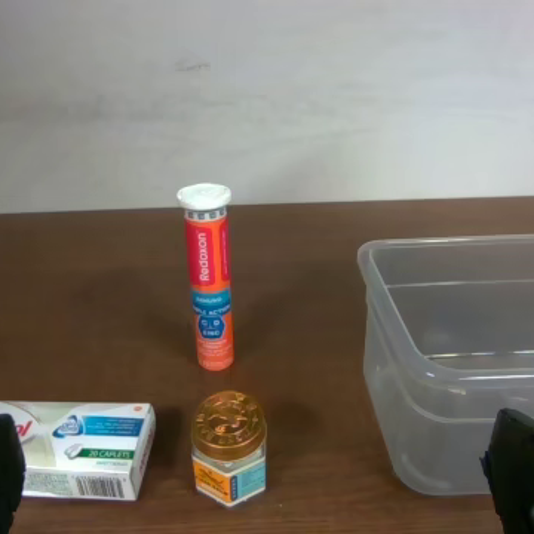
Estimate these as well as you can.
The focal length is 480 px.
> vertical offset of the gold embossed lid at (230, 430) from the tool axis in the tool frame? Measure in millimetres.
110 mm down
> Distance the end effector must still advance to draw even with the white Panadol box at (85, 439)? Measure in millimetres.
126 mm
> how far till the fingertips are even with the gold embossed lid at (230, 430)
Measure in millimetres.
113 mm
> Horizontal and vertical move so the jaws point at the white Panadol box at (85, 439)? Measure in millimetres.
96 mm left and 131 mm down
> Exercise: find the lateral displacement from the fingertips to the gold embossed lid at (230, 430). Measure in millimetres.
14 mm left
